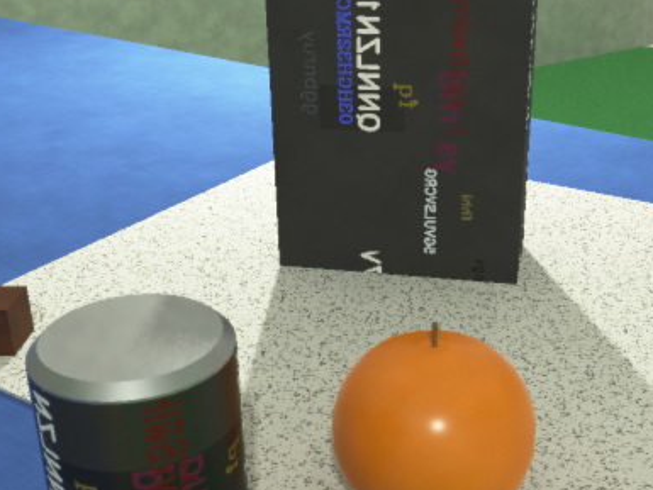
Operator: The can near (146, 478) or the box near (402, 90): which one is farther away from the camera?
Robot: The box.
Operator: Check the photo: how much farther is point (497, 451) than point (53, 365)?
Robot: 0.070 meters.
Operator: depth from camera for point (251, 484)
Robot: 0.435 meters.
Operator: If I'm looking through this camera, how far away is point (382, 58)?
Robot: 0.572 meters.
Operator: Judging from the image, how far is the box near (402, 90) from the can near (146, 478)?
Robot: 0.337 meters.
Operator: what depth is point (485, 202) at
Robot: 0.592 meters.
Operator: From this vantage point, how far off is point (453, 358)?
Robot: 0.380 meters.
